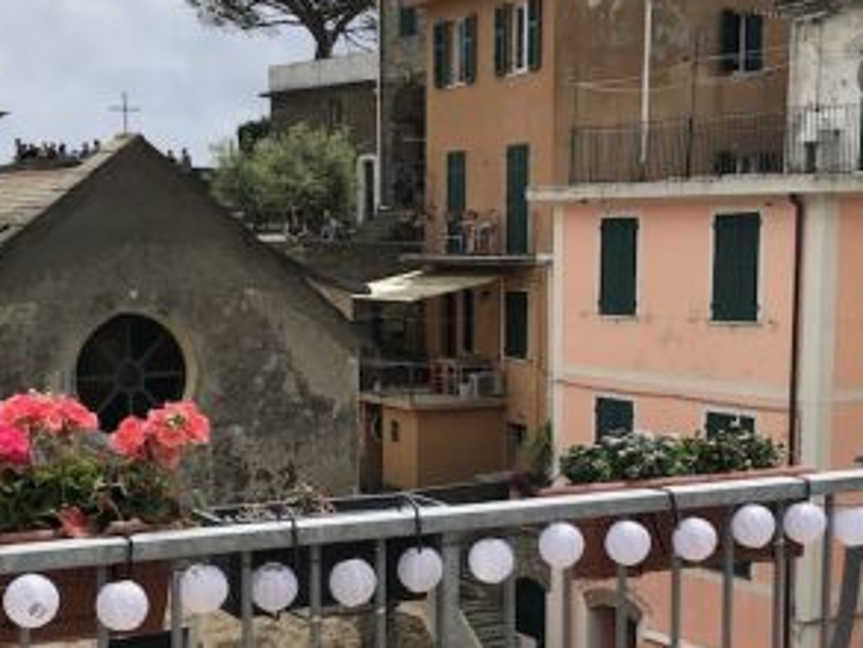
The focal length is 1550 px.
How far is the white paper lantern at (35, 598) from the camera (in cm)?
327.0
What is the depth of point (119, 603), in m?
3.387
